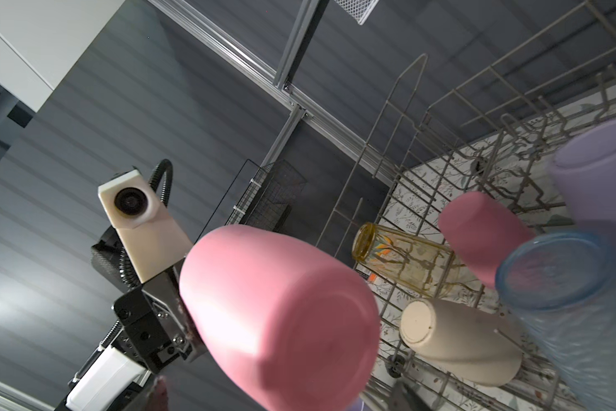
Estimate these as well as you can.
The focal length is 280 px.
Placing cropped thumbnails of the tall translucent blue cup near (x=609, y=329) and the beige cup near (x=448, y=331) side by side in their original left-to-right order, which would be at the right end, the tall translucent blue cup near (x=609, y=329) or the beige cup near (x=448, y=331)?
the tall translucent blue cup
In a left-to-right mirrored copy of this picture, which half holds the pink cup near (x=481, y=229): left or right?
left
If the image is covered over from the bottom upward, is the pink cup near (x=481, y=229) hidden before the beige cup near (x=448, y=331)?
no
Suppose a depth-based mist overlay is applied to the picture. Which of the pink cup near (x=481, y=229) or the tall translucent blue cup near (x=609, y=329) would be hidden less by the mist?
the tall translucent blue cup
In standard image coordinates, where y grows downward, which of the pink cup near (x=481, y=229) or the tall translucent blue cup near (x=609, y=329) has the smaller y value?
the pink cup
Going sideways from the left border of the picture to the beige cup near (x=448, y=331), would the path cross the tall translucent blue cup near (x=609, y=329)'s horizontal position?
no
